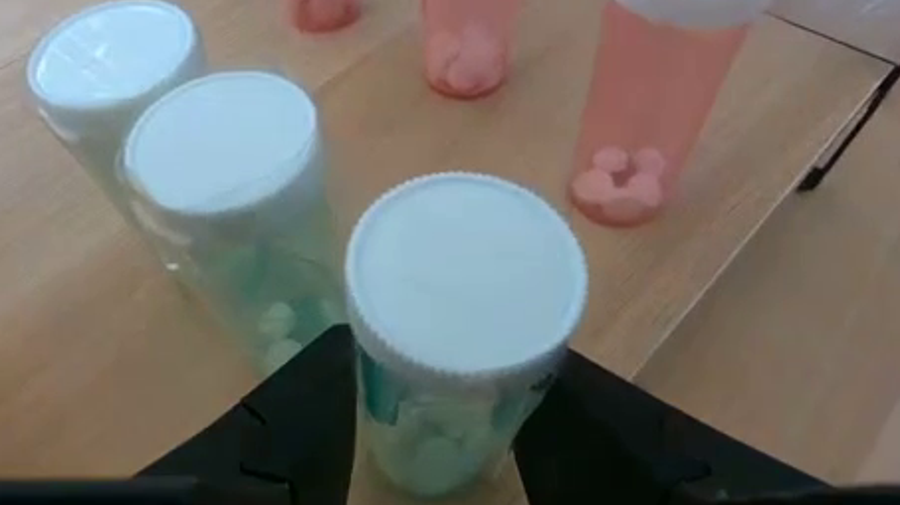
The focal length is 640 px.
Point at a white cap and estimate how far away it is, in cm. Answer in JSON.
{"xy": [466, 274], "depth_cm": 7.1}
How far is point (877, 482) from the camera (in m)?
0.16
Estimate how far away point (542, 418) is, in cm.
8.7
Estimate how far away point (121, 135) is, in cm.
9.6
